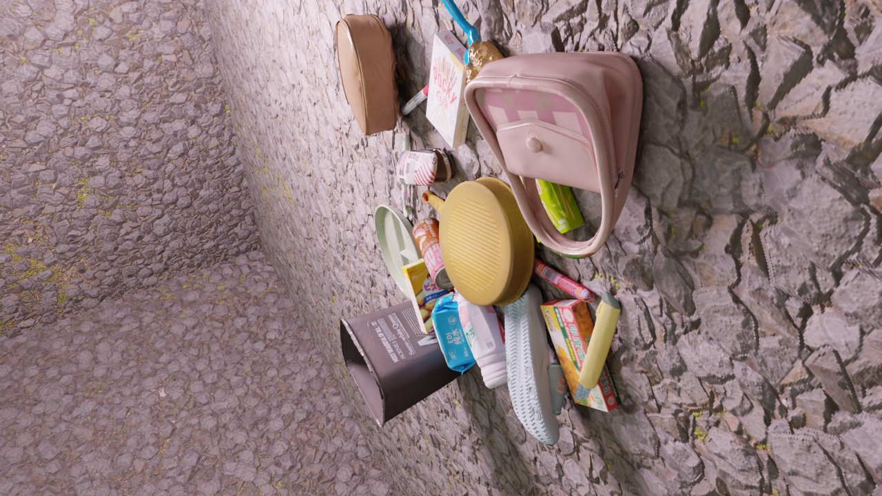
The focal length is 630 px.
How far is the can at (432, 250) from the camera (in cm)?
113.2
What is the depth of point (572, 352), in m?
0.867
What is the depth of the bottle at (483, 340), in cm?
110.6
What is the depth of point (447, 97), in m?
0.930
